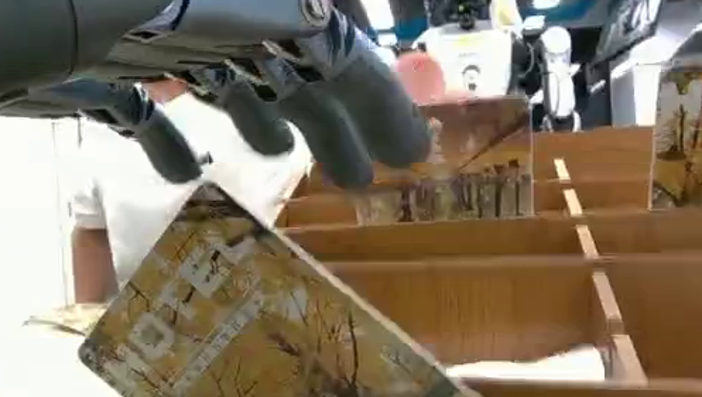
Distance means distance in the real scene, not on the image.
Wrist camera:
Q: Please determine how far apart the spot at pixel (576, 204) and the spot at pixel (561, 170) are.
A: 2.2 cm
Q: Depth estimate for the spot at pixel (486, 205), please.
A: 16.8 cm
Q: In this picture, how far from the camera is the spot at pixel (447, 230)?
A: 16.6 cm
